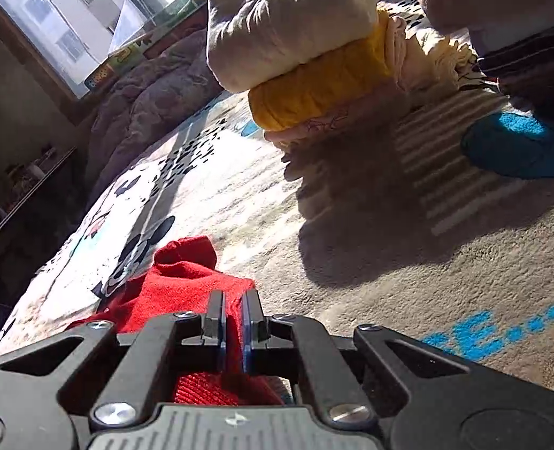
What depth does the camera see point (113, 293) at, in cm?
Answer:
I'd say 56.8 centimetres.
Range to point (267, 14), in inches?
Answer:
Roughly 15.1 inches from the viewpoint.
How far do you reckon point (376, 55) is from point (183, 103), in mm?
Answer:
My estimate is 1194 millimetres.
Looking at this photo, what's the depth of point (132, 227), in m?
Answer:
It's 0.786 metres away.
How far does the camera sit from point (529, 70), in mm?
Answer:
303 millimetres from the camera.
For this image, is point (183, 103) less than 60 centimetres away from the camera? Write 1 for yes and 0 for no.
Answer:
0
